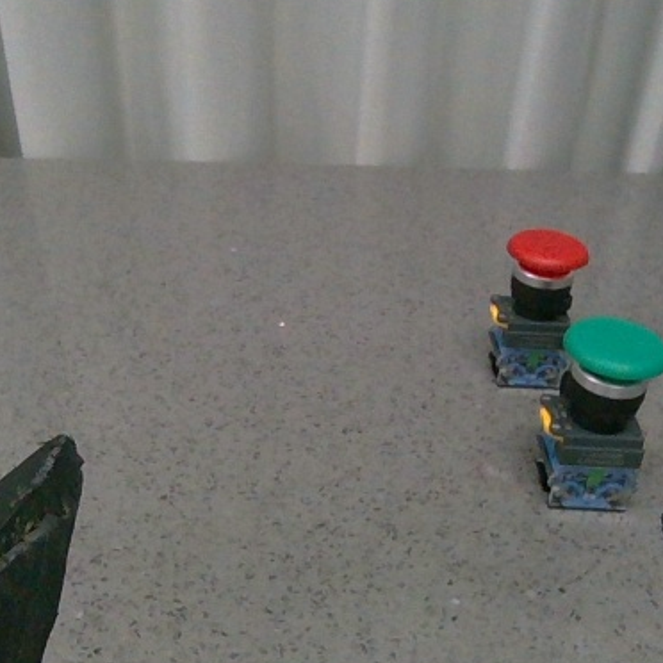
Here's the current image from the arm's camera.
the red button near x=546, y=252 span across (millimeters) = 37
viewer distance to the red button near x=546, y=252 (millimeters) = 340
